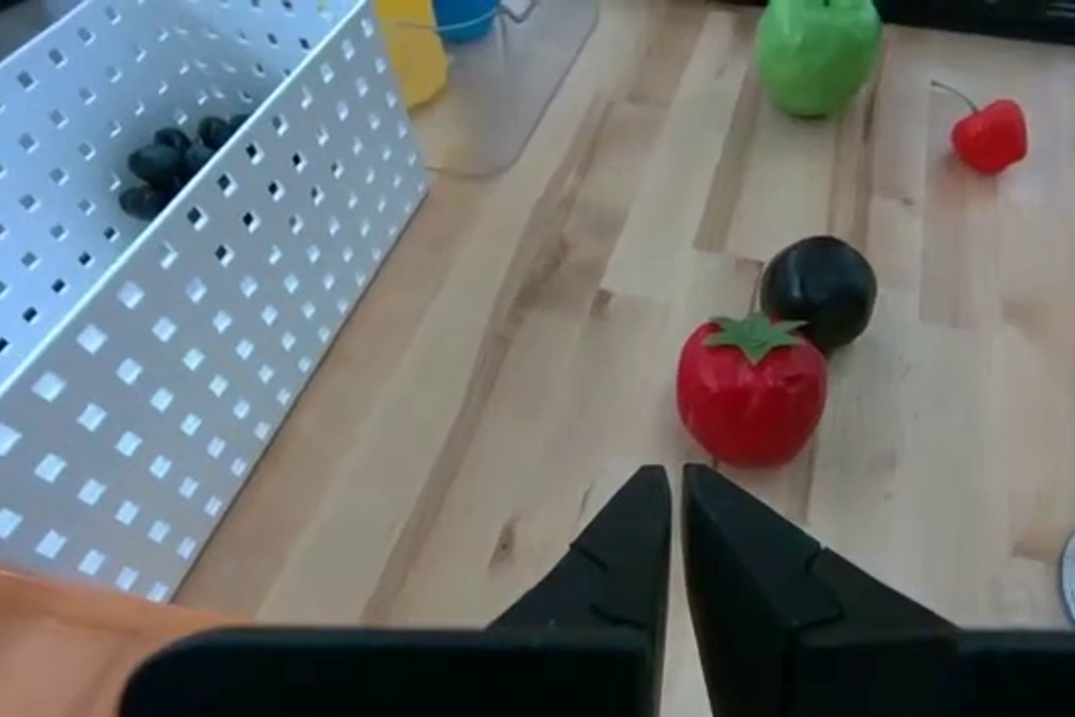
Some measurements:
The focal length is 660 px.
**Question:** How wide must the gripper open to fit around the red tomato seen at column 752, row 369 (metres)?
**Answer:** 0.063 metres

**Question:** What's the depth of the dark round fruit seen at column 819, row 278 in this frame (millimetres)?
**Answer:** 314 millimetres

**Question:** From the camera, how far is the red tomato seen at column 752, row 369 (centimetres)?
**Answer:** 26.8 centimetres

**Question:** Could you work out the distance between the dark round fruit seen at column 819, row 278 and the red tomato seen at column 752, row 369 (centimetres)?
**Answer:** 7.6 centimetres

